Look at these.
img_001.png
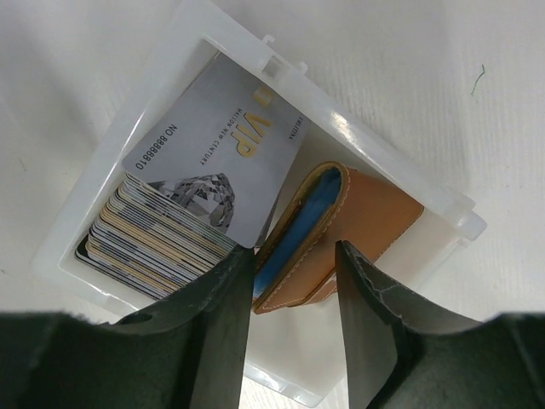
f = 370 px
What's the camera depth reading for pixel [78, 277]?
6.2 inches.
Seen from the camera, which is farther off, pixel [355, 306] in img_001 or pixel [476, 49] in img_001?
That's pixel [476, 49] in img_001.
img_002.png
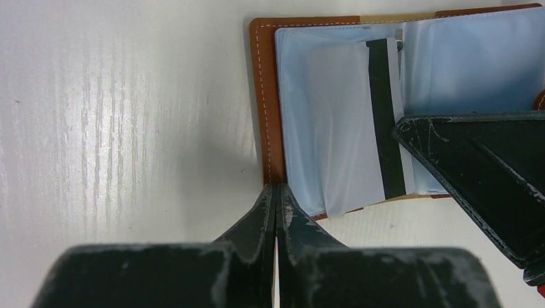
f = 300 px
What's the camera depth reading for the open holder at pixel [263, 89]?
It's about 5.4 inches away.
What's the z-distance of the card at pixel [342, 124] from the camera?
Maybe 5.9 inches.
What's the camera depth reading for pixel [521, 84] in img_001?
8.1 inches, roughly.
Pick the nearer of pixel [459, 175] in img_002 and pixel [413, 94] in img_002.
Pretty sure it's pixel [459, 175] in img_002.
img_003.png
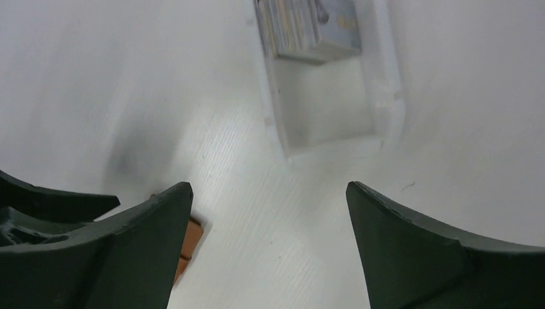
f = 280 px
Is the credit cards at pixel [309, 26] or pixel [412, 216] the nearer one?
The closer one is pixel [412, 216].
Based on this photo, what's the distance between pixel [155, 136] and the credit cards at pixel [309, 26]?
Close to 8.7 inches.
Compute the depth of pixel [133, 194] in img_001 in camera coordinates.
That's 5.6 inches.
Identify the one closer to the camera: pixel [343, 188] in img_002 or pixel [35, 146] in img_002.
Pixel [35, 146] in img_002, it seems.
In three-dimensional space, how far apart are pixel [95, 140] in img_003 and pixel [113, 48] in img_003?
They're about 4.6 inches apart.
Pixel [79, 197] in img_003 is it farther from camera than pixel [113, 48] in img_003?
No.
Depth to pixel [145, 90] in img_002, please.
It's 4.9 inches away.
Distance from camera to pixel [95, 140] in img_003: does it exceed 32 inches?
No.
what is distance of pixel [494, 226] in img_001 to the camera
I'd estimate 9.3 inches.
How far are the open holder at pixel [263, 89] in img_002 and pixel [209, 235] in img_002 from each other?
Roughly 3.0 inches.
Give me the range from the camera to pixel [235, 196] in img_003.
Roughly 13.2 inches.
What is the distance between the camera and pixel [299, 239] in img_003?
About 13.0 inches.
